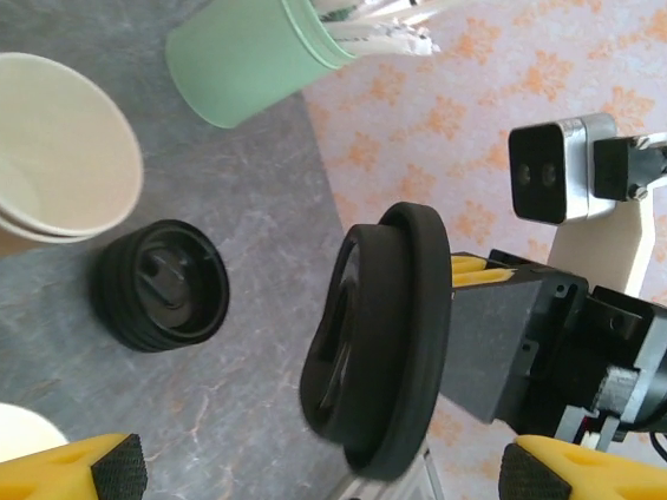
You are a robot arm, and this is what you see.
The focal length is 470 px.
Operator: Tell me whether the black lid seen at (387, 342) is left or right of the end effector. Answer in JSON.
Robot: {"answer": "right"}
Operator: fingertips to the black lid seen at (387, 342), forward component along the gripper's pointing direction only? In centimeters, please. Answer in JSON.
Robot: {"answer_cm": 3.2}
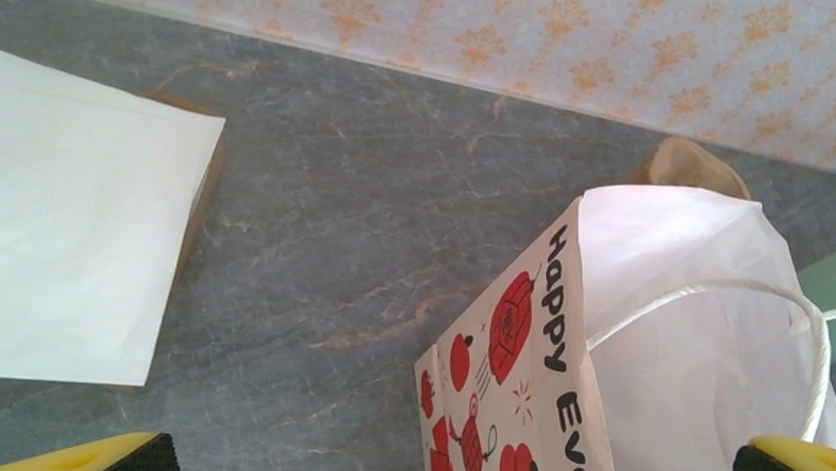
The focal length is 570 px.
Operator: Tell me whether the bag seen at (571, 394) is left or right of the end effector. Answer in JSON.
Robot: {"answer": "right"}
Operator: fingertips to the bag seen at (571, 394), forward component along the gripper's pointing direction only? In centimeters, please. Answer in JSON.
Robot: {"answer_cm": 10.4}
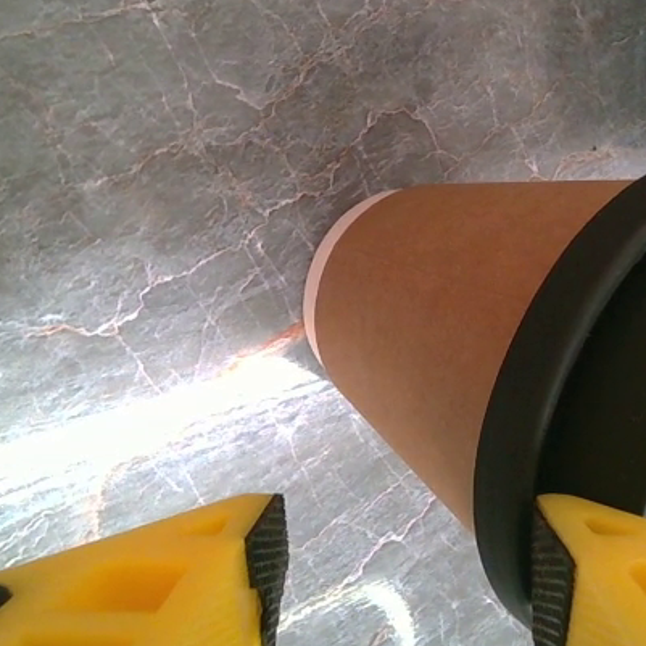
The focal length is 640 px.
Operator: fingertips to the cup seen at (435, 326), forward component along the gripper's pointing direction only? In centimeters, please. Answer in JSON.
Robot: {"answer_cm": 2.3}
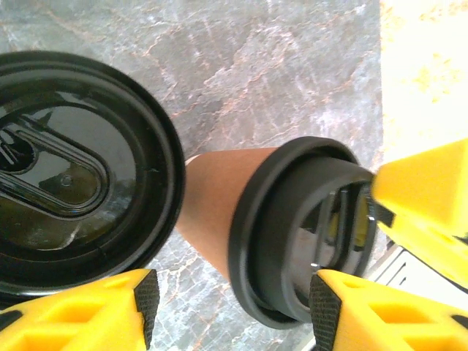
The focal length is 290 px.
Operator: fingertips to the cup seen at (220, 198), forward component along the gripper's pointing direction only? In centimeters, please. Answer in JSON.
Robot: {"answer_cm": 4.1}
